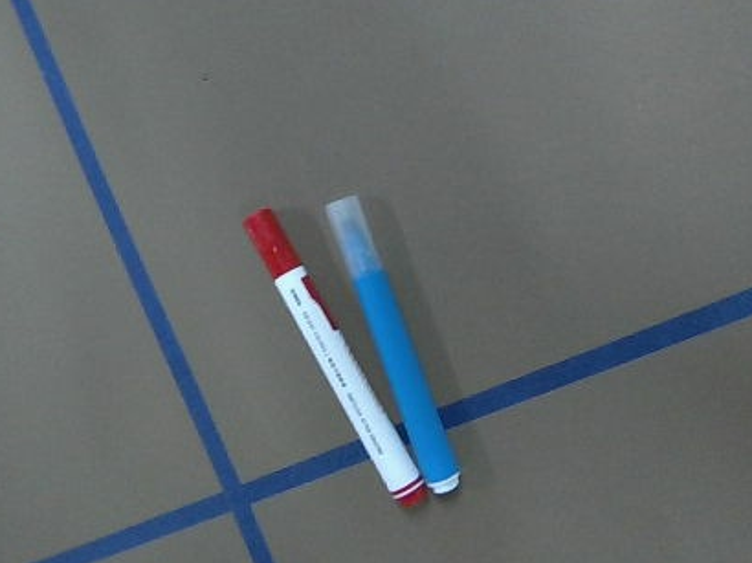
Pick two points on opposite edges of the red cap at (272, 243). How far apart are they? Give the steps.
Real size ~ 2.9 cm
Edge pixels: (255, 214), (287, 269)
Size in the image = sqrt((287 - 255)**2 + (269 - 214)**2) = 64 px
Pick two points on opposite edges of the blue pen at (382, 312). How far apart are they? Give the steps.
Real size ~ 13.2 cm
Edge pixels: (341, 201), (448, 491)
Size in the image = sqrt((448 - 341)**2 + (491 - 201)**2) = 309 px
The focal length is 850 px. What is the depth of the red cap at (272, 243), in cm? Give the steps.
Depth = focal length * real size / size in the image = 850 * 2.9 / 64 = 38.5 cm
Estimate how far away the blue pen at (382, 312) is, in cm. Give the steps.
Depth = focal length * real size / size in the image = 850 * 13.2 / 309 = 36.3 cm
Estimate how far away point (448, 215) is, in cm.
36.9
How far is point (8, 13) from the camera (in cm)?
43.3
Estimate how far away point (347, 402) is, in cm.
36.9
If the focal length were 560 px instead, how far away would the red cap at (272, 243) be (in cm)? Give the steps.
Depth = focal length * real size / size in the image = 560 * 2.9 / 64 = 25.4 cm
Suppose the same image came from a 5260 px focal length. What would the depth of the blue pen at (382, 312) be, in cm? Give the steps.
Depth = focal length * real size / size in the image = 5260 * 13.2 / 309 = 224.7 cm
